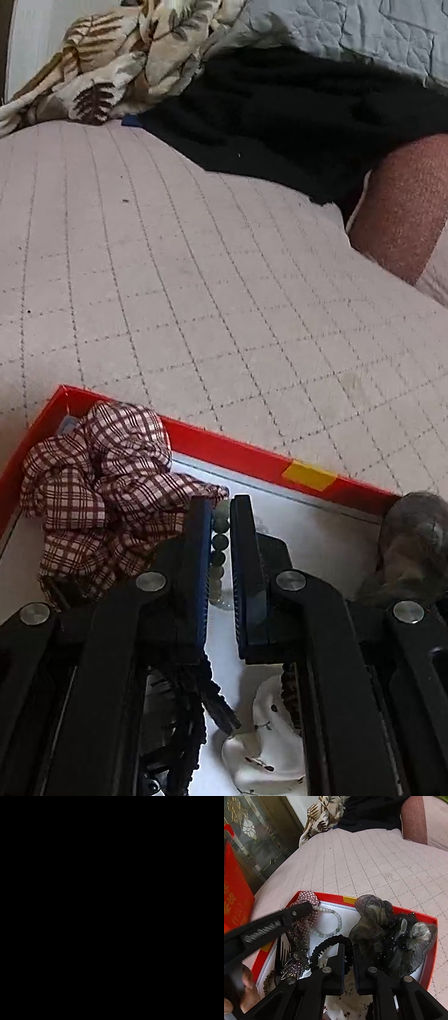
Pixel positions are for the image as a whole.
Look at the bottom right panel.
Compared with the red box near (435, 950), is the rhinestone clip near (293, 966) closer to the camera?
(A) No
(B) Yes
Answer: (A) No
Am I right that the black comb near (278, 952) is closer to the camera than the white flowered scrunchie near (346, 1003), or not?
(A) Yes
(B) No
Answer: (B) No
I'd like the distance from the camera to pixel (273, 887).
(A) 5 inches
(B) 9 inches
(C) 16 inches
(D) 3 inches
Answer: (C) 16 inches
